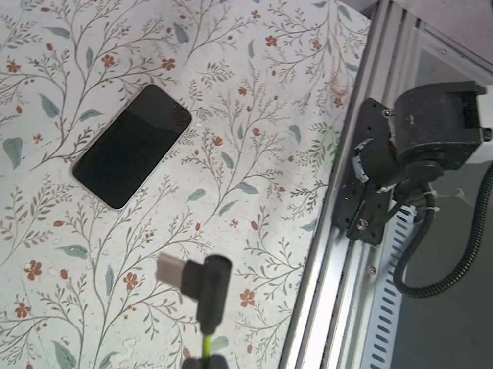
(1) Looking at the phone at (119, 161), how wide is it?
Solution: about 6.7 cm
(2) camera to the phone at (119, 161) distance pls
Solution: about 36.4 cm
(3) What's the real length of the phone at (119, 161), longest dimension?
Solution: about 13.9 cm
